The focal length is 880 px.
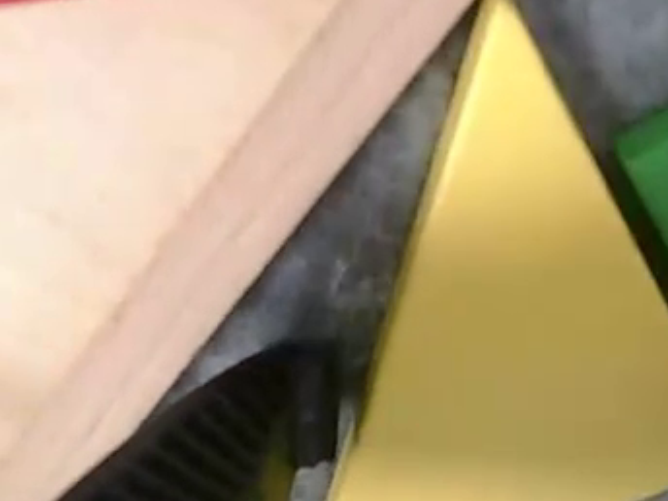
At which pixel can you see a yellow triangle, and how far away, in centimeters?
(523, 321), 10.9 centimeters

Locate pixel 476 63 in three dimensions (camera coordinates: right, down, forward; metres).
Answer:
(0.015, -0.020, 0.093)

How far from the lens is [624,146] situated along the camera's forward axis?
10.1cm

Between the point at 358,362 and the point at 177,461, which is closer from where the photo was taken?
the point at 177,461

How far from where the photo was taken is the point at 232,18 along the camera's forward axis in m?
0.100

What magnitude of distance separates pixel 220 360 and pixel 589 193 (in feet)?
0.179

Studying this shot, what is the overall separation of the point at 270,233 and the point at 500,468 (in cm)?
4.6

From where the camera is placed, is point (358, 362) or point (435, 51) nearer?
point (435, 51)

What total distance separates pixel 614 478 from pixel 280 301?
5.1 centimetres

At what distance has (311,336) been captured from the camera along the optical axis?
0.120m

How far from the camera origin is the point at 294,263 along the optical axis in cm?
11.4

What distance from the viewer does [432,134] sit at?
0.347 ft

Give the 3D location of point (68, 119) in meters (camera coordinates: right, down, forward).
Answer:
(-0.032, -0.016, 0.106)

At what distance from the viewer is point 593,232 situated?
0.103 metres

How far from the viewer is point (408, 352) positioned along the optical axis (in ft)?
0.368

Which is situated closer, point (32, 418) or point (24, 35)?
point (24, 35)

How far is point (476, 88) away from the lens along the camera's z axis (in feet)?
0.305
